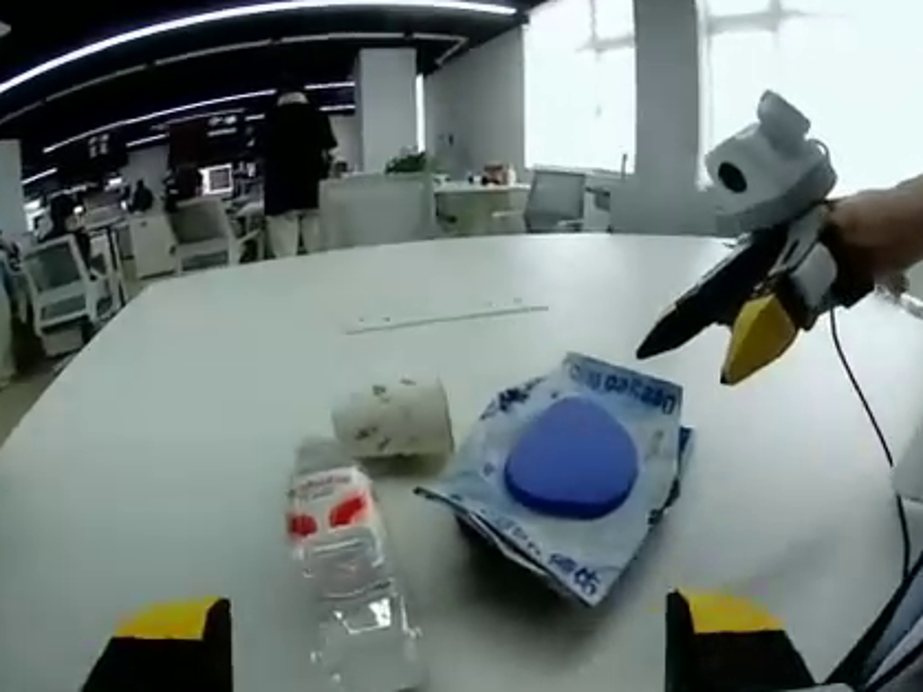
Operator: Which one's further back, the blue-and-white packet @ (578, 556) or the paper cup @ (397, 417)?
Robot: The paper cup
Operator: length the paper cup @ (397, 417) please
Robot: Approx. 7.9 cm
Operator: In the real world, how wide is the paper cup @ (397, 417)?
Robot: Approx. 5.0 cm
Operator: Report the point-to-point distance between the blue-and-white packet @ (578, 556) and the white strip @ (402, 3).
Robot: Approx. 473.6 cm
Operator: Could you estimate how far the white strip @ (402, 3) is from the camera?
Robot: Approx. 313.8 cm
